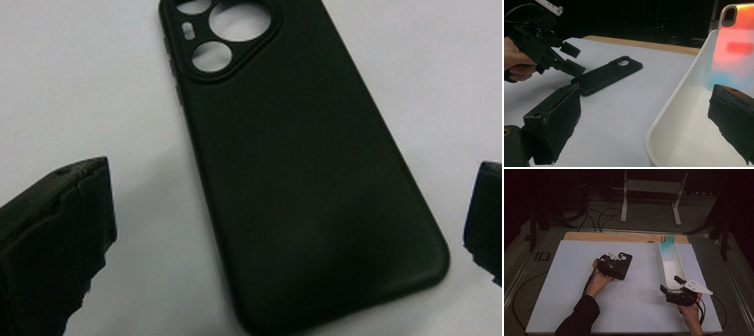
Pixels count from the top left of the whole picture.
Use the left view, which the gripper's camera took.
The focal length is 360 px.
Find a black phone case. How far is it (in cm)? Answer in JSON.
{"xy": [294, 141], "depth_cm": 14.0}
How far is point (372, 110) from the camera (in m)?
0.145
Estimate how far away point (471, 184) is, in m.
0.141
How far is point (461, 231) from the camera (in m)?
0.134
